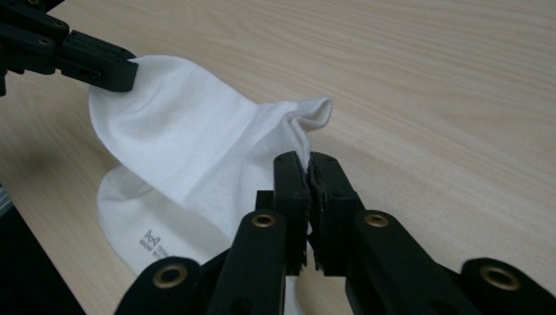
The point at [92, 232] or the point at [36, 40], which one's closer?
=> the point at [36, 40]
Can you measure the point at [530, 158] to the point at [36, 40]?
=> 11.6 in
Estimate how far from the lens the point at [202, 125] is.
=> 7.5 in
